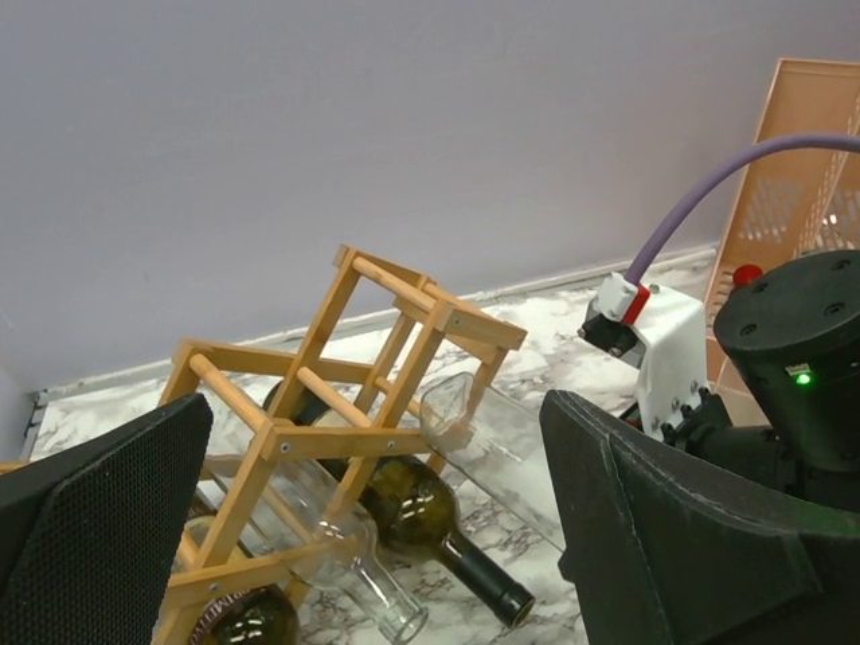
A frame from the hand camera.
Operator: Out of reach or not: with a 0.19 m straight-line reach from the fingertips, is the wooden wine rack located at [450, 321] out of reach?
A. Yes B. No
Robot: A.
Operator: If I nudge the gripper to the left, will it move toward the dark green wine bottle located at [407, 497]?
A. No B. Yes
Robot: A.
Operator: would the gripper's fingertips end up short of the dark green wine bottle located at [407, 497] after going 0.2 m forward?
A. No B. Yes
Robot: A.
